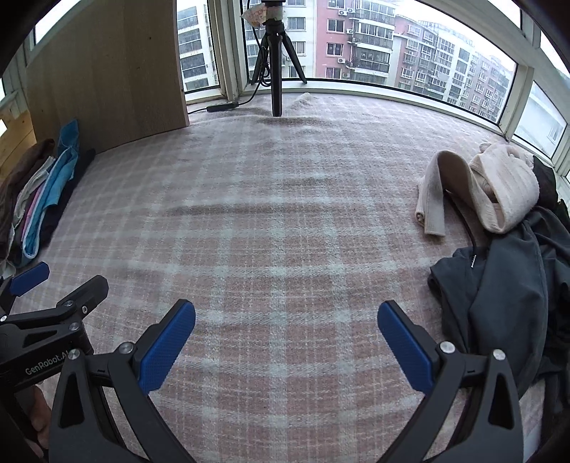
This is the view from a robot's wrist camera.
In the comparison between pixel (322, 399) and the power strip located at (223, 106), the closer to the camera is pixel (322, 399).
In the comparison between the black tripod located at (276, 67) and pixel (203, 308), the closer to the camera is pixel (203, 308).
In the comparison between pixel (320, 128) and pixel (273, 351), the closer to the camera is pixel (273, 351).
